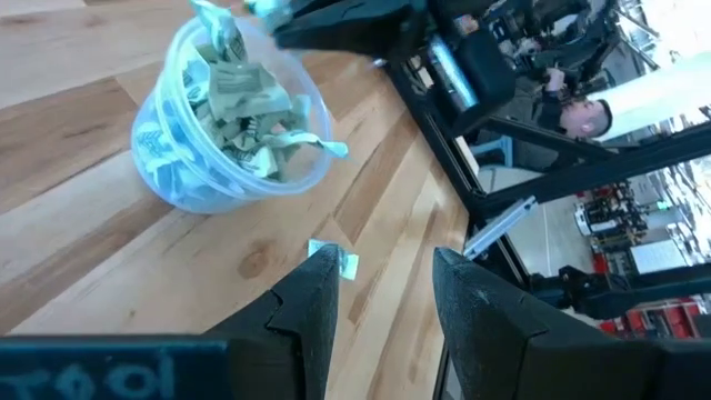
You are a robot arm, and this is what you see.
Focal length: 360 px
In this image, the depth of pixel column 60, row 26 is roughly 8.4 inches.
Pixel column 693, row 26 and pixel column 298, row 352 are 187.8 inches apart.
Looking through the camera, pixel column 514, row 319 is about 2.6 inches away.
